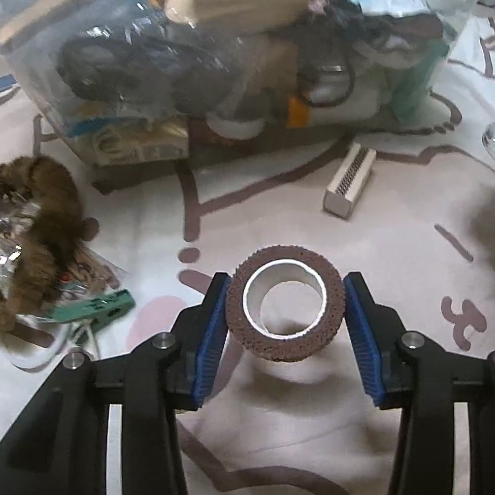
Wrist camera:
Prompt: The tape roll at (275, 265): how wide?
(1) 0.040 meters (2) 0.057 meters
Response: (1)

Prompt: Say the depth of the tape roll at (275, 265).
(1) 0.222 meters (2) 0.446 meters (3) 0.055 meters (4) 0.111 meters
Response: (4)

